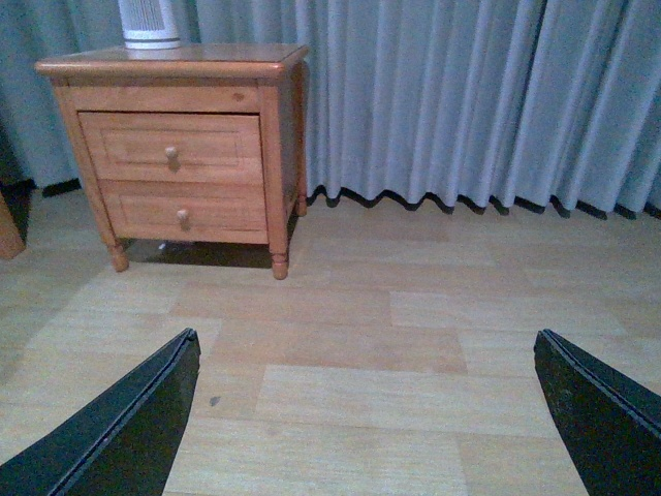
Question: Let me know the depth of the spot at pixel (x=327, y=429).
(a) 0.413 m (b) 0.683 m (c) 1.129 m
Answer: b

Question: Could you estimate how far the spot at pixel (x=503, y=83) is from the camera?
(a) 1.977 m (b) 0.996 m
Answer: b

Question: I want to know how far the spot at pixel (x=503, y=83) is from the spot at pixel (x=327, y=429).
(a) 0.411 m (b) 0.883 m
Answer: b

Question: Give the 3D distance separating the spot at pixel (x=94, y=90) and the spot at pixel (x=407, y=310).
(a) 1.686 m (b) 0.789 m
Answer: b

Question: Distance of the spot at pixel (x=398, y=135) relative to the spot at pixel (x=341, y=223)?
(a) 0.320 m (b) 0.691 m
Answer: a

